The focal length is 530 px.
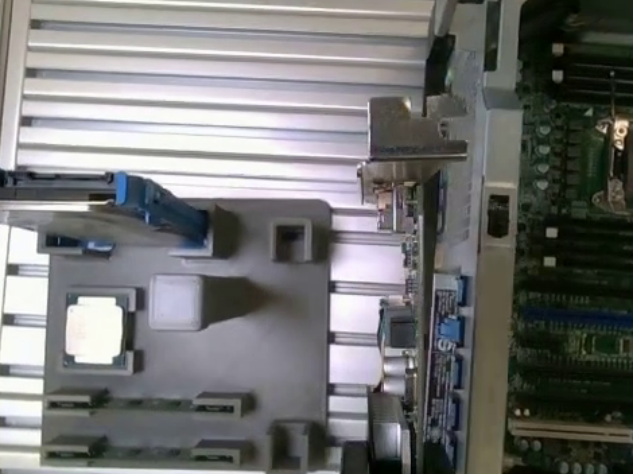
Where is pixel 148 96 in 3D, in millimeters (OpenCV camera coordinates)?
(-135, -114, 444)

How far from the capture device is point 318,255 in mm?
414

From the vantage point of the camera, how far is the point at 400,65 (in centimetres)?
42.9

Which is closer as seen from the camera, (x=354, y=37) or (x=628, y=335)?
(x=628, y=335)

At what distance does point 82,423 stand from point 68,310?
8.7 cm

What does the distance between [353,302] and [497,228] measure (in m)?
0.192

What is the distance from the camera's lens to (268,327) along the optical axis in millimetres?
412

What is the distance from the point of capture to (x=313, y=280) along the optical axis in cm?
41.3

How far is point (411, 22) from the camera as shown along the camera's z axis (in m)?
0.431

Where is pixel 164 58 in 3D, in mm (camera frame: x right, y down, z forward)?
(-122, -145, 445)

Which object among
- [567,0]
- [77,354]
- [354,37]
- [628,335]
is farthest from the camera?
[354,37]

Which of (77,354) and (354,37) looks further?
(354,37)

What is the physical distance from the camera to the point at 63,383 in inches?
16.39

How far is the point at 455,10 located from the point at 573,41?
11.7 centimetres

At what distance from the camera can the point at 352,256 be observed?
0.418 m

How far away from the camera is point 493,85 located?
26.1 cm

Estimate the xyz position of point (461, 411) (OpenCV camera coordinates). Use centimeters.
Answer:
(6.9, 8.3, 24.4)

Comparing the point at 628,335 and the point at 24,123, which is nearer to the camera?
the point at 628,335

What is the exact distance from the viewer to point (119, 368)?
1.329 ft

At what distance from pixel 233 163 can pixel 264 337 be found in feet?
0.460

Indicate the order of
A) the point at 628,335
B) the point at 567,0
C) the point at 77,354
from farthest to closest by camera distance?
the point at 77,354 > the point at 628,335 > the point at 567,0

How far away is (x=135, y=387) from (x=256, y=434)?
10.0 centimetres

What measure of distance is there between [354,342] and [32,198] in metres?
0.241
